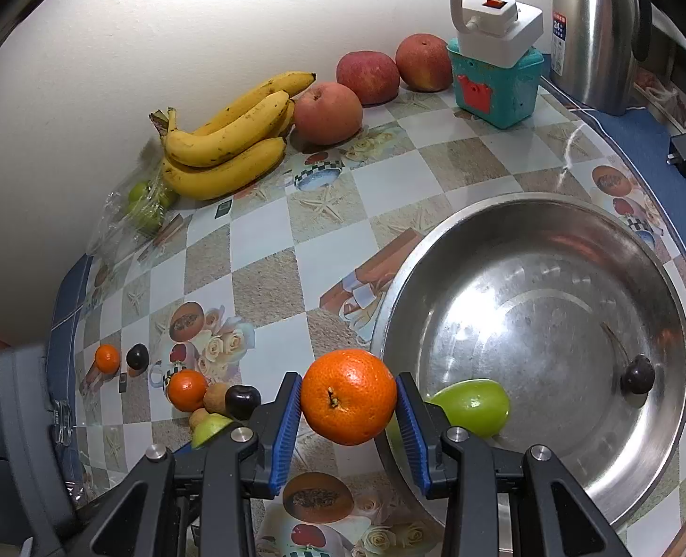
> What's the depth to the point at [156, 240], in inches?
13.1 inches
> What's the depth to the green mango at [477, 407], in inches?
4.9 inches
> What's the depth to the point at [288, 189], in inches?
10.8 inches
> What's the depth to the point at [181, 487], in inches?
2.2 inches
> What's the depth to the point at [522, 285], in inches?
6.7 inches
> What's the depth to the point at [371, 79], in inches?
10.5 inches
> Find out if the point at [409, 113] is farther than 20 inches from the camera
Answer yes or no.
no
